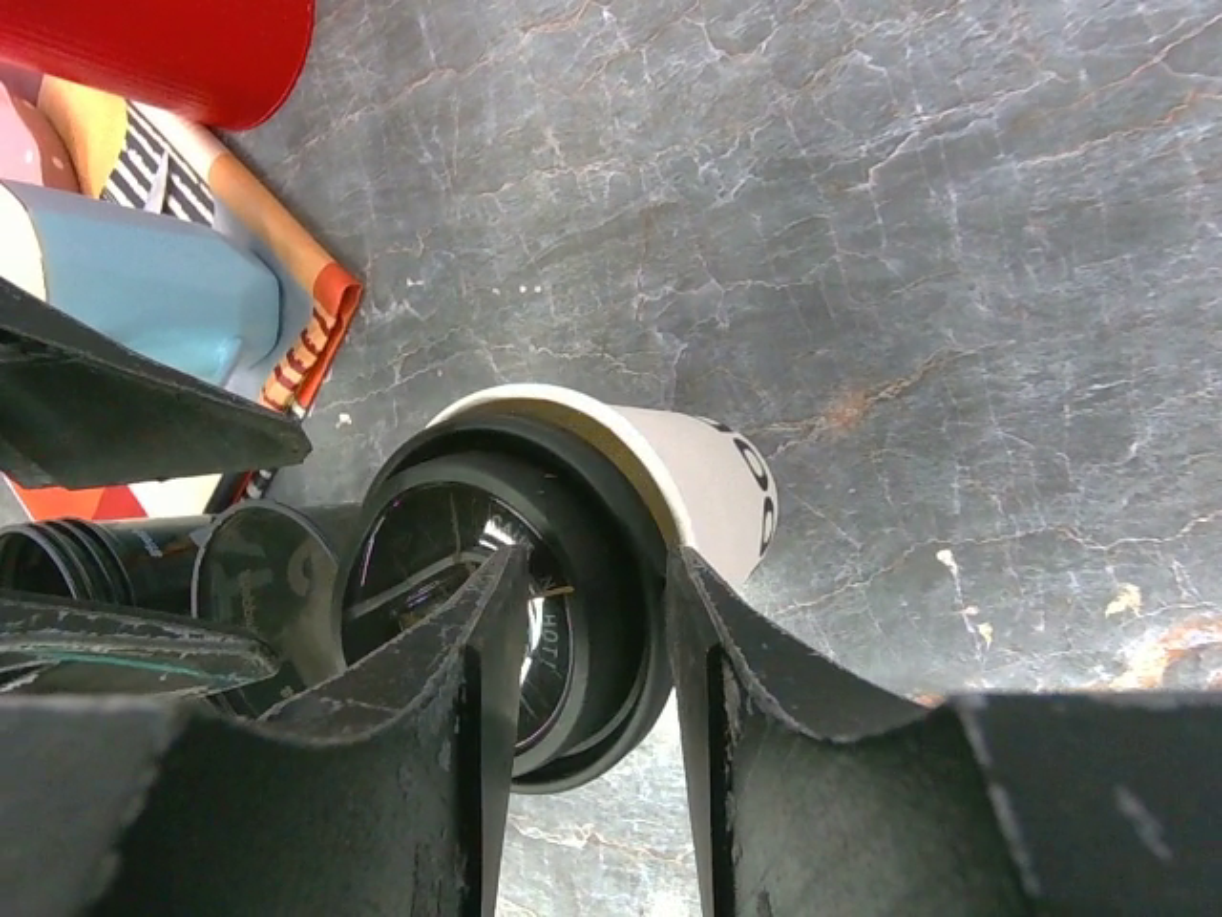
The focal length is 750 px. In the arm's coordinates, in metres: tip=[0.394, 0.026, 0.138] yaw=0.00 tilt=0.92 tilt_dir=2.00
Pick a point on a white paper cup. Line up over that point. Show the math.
White paper cup: pixel (707, 486)
Where the gripper would land: (598, 564)
Gap right in the image ≈ 0.007 m
Gap up in the image ≈ 0.012 m
Image right, in the arm's axes = (cos(yaw), sin(yaw)) = (cos(0.00), sin(0.00)) = (1.000, 0.000)
Image up, in the arm's axes = (-sin(yaw), cos(yaw)) = (0.000, 1.000)
Move = gap right × image right + gap up × image up = 0.007 × (1.000, 0.000) + 0.012 × (0.000, 1.000) = (0.007, 0.012) m
Target = tip + move = (0.394, 0.026) + (0.007, 0.012) = (0.401, 0.038) m
Length of the move = √(0.007² + 0.012²) = 0.014 m
Lined up already (within 0.02 m)? 0.014 < 0.02, so yes
